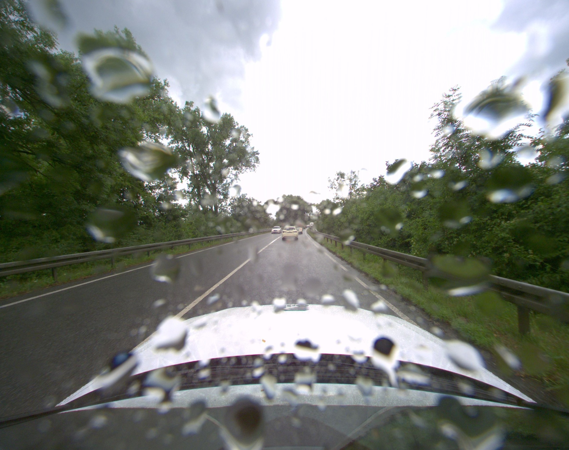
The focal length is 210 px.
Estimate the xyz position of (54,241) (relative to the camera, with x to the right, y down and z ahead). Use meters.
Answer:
(-9.48, 0.70, 8.62)

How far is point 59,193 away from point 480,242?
19.8m

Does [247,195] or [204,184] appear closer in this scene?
[204,184]

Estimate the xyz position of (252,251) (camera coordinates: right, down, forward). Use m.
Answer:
(-2.14, 1.66, 12.83)

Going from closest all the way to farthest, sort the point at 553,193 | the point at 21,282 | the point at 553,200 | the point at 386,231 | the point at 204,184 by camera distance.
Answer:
the point at 553,200 → the point at 553,193 → the point at 21,282 → the point at 386,231 → the point at 204,184

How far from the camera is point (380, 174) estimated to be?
21528 mm

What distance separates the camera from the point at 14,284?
5.66m

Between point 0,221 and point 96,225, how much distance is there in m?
3.38

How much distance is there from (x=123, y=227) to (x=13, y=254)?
511cm

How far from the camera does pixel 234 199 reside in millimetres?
49678

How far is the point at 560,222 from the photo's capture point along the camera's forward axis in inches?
156

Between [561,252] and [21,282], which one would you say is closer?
[561,252]

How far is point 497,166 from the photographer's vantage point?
476 centimetres

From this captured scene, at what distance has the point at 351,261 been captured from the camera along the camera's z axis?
27.4 feet

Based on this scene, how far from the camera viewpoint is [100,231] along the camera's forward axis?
1189cm

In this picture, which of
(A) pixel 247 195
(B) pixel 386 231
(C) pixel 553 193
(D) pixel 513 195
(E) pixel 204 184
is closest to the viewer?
(C) pixel 553 193

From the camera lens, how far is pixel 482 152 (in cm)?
475

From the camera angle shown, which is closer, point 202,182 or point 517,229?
point 517,229

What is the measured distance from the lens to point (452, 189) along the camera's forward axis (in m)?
6.05

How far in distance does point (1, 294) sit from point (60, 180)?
377 inches

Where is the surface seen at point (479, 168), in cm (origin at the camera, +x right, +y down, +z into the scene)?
(456, -130, 508)

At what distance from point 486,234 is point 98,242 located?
14600mm

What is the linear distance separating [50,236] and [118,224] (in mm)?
3014
